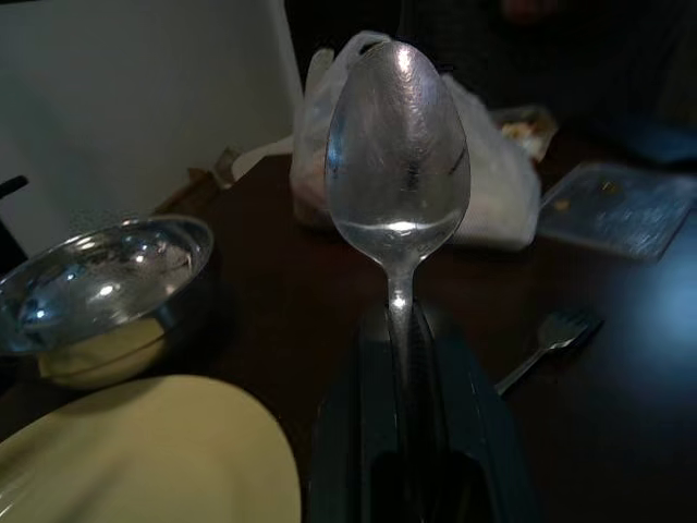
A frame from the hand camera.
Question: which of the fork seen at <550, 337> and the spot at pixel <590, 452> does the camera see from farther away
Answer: fork seen at <550, 337>

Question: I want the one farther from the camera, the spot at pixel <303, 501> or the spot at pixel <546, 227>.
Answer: spot at pixel <546, 227>

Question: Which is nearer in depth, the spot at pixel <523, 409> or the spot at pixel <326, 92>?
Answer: spot at pixel <523, 409>

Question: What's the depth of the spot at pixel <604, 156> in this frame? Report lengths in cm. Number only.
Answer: 49.2

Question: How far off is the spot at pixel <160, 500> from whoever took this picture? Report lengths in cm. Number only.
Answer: 23.6

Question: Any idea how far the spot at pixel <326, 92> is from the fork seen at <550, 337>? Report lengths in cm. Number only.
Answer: 33.2

